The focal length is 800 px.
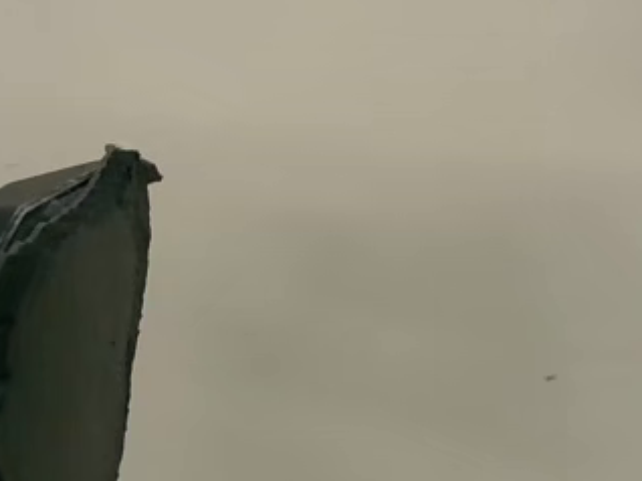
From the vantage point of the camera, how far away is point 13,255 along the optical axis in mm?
66

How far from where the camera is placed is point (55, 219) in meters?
0.07

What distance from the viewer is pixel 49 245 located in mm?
69

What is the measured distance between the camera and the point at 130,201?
0.09 meters

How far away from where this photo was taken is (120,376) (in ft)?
0.28
